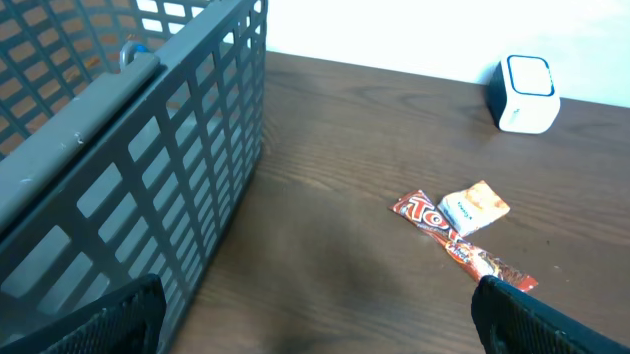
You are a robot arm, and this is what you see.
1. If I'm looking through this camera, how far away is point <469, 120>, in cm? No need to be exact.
57 cm
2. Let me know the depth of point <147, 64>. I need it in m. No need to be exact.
0.13 m
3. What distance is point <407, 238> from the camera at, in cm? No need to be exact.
41 cm
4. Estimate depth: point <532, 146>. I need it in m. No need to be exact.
0.53 m
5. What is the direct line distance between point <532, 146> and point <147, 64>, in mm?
584 mm
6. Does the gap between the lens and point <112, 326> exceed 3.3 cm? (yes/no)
yes
